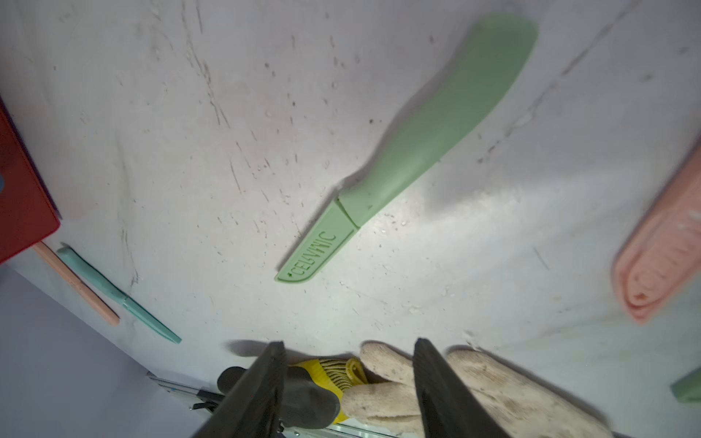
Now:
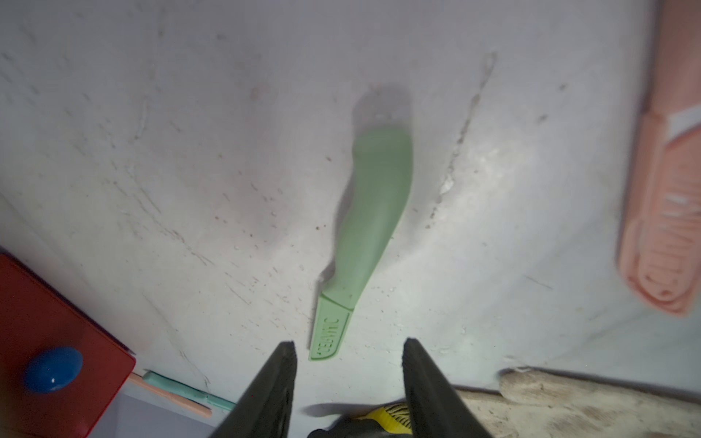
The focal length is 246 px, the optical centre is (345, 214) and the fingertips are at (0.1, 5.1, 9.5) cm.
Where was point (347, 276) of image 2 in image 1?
[379, 181]
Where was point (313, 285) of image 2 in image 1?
[326, 192]
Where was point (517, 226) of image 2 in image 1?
[557, 189]
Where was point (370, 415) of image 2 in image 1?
[302, 364]
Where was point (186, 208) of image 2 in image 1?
[237, 38]
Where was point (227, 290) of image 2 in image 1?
[226, 166]
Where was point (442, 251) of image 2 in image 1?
[476, 194]
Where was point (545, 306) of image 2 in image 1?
[531, 287]
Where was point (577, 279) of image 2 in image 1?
[574, 264]
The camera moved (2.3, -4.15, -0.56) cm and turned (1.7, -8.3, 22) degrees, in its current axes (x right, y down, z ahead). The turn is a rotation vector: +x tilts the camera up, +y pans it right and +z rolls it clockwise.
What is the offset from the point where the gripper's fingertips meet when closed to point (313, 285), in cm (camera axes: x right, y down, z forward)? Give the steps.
In image 1: (326, 192)
Lens distortion: small
Without the rotation = (326, 192) rotated by (-1.7, 8.3, -22) degrees = (355, 201)
Parallax in y = 201 − 285 = -84 px
Pixels from centre = 201 − 214 = -13 px
Depth = (focal length × move down − pixels from centre × move ahead) / parallax = (246 × (-4.15) − (-13) × (-0.56)) / (-84) = (-1020.9 − 7.28) / (-84) = -1028.18 / (-84) = 12.2 cm
Right of the camera = (x − centre x) × depth / focal length = (313 − 345) × 12.2 / 246 = -1.6 cm
Down from the camera = (y − centre y) × depth / focal length = (285 − 214) × 12.2 / 246 = 3.5 cm
Offset = (right, down, depth) − fingertips = (-1.6, 3.5, 12.2) − (0.1, 5.1, 9.5) = (-1.7, -1.6, 2.7) cm
Would the fingertips close on that exact spot? no
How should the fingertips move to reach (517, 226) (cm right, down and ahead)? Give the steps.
In image 1: (557, 189)
Lens distortion: small
Without the rotation = (557, 189) rotated by (-1.7, 8.3, -22) degrees = (597, 97)
Parallax in y = 97 − 226 = -129 px
Pixels from centre = 97 − 214 = -117 px
Depth = (focal length × move down − pixels from centre × move ahead) / parallax = (246 × (-4.15) − (-117) × (-0.56)) / (-129) = (-1020.9 − 65.52) / (-129) = -1086.42 / (-129) = 8.4 cm
Right of the camera = (x − centre x) × depth / focal length = (517 − 345) × 8.4 / 246 = 5.9 cm
Down from the camera = (y − centre y) × depth / focal length = (226 − 214) × 8.4 / 246 = 0.4 cm
Offset = (right, down, depth) − fingertips = (5.9, 0.4, 8.4) − (0.1, 5.1, 9.5) = (5.8, -4.7, -1.1) cm
Would the fingertips close on that exact spot? no
